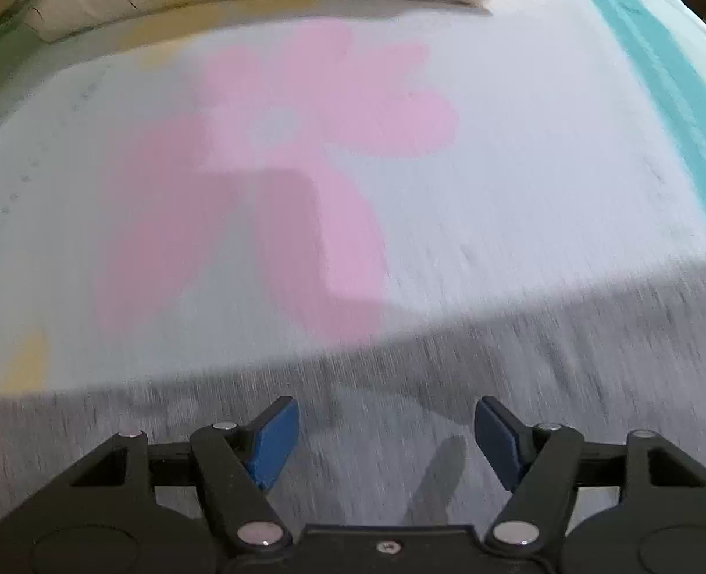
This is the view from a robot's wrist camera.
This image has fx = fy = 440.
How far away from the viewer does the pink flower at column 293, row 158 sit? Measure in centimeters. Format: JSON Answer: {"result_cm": 21.4}
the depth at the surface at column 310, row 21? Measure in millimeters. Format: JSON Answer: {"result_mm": 316}
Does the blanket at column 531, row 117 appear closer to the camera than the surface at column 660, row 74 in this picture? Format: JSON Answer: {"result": true}
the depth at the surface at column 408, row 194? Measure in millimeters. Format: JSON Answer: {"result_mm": 198}
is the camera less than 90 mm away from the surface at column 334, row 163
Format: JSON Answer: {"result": false}
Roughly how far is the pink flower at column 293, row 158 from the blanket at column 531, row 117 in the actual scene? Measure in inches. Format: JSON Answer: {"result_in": 5.8}
